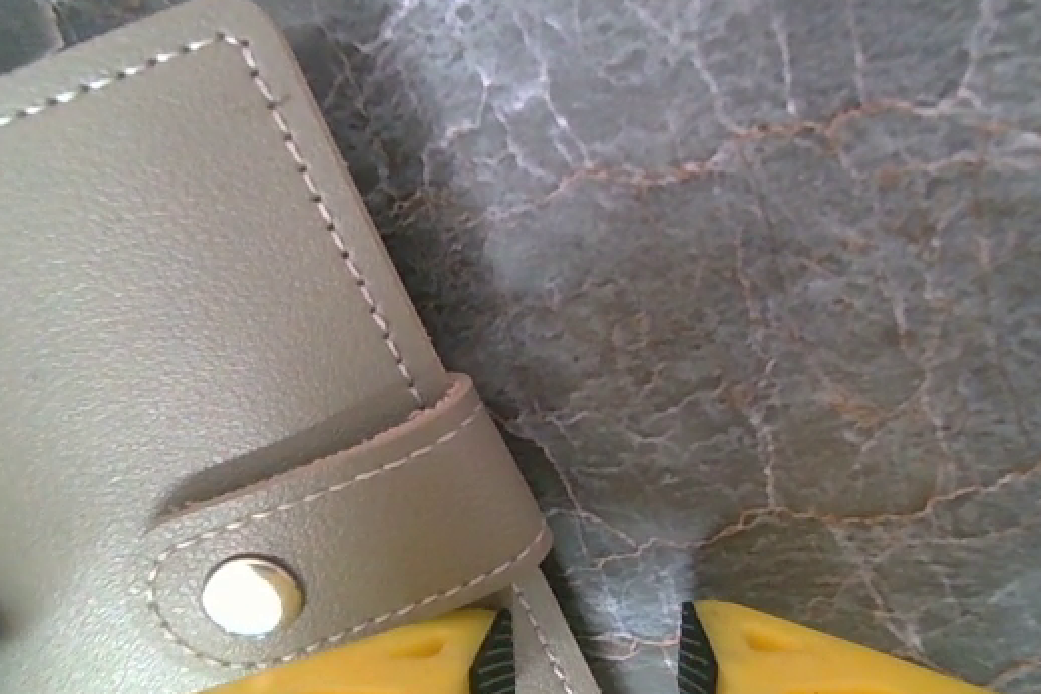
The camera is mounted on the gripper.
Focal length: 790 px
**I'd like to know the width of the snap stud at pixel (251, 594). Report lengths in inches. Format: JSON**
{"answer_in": 0.4}

